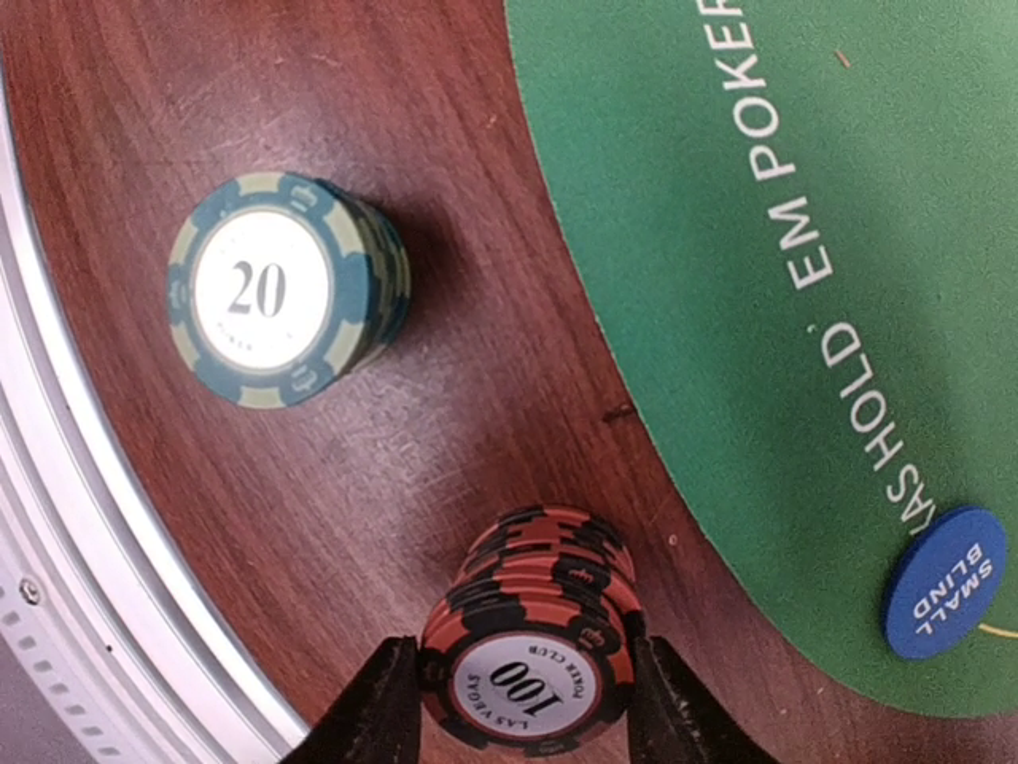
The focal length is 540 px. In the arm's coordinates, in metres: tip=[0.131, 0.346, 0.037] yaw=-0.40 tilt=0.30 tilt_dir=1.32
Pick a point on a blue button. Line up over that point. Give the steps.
Blue button: pixel (945, 581)
Where the gripper would land: (525, 667)
Gap right in the picture ~ 0.117 m
Gap up in the picture ~ -0.006 m (measured in the arm's xy plane; from this camera angle, the point appears above the landing spot)
Picture right, in the arm's axes = (cos(yaw), sin(yaw)) = (cos(-0.40), sin(-0.40)) = (0.921, -0.389)
Picture up, in the arm's axes = (-sin(yaw), cos(yaw)) = (0.389, 0.921)
Move = gap right * picture right + gap up * picture up = 0.117 * (0.921, -0.389) + (-0.006) * (0.389, 0.921) = (0.105, -0.051) m
Target = tip + move = (0.131, 0.346) + (0.105, -0.051) = (0.236, 0.295) m
Distance to move = sqrt(0.105**2 + (-0.051)**2) = 0.117 m
Lined up already (within 0.02 m)? 0.117 >= 0.02, so no
